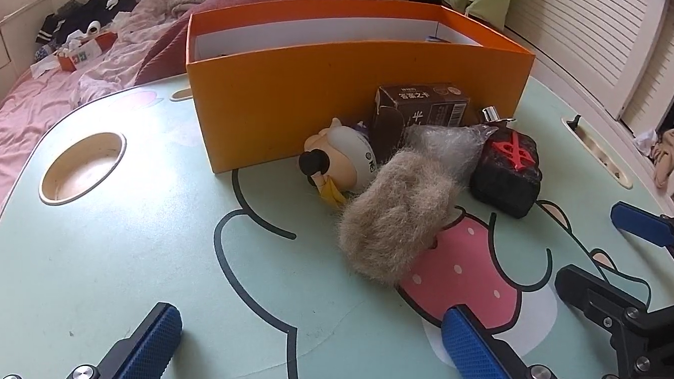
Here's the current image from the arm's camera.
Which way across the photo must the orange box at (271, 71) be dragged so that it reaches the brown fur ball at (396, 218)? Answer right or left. right
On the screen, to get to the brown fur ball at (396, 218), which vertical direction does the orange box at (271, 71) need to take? down
